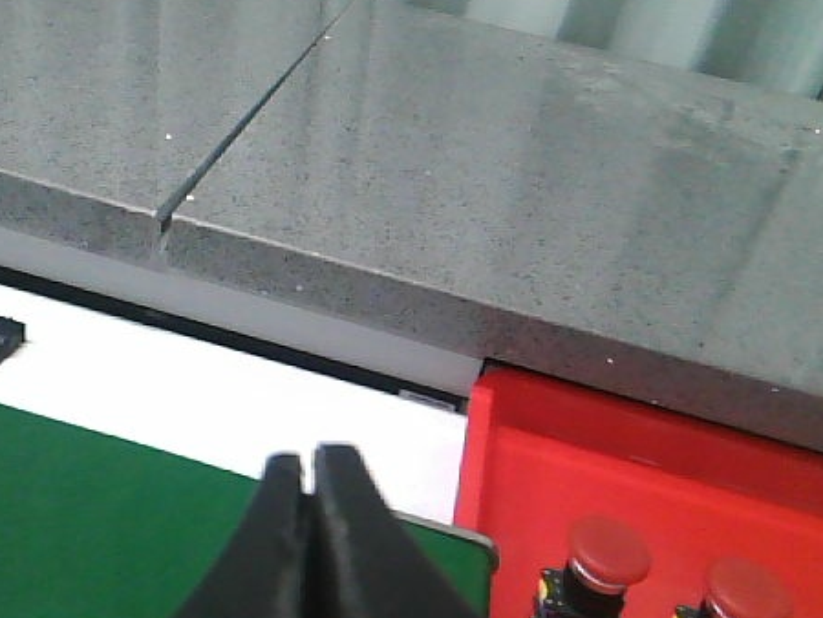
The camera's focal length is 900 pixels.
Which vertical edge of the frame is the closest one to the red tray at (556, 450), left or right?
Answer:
right
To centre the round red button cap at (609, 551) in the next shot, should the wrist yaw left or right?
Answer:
right
